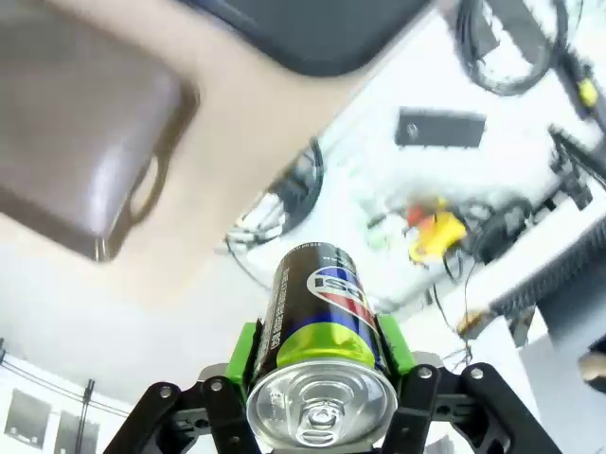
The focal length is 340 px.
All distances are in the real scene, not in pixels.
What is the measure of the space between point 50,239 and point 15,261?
317 millimetres

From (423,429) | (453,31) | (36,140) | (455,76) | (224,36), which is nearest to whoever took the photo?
(423,429)

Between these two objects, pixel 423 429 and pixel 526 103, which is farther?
pixel 526 103

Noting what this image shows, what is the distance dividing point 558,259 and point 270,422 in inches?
33.10

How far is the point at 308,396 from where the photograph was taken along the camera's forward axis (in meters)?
0.10

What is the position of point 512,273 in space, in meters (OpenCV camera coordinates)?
(0.475, 0.069, 0.700)

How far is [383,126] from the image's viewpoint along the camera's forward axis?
0.49 m

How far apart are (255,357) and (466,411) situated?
0.07 meters

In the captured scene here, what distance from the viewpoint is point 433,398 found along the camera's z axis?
0.08 m

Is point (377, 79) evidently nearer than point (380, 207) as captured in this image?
Yes

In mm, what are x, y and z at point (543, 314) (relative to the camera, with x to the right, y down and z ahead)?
(634, 190, 759)

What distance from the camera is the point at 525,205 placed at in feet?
1.99

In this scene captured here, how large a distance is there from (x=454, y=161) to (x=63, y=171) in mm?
579

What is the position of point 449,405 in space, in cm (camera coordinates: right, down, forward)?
(4.2, 4.9, 9.0)

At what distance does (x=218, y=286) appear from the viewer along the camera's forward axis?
0.72 metres

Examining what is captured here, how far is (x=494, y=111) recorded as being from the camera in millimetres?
479

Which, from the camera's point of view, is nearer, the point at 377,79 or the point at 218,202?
the point at 218,202

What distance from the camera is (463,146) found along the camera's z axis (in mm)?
507

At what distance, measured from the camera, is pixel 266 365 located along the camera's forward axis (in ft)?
0.33

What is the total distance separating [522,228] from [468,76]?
14.81 inches

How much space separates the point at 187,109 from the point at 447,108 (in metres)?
0.39

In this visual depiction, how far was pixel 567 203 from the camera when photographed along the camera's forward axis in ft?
1.90

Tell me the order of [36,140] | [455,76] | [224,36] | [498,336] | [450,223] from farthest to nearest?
[498,336] → [450,223] → [455,76] → [36,140] → [224,36]
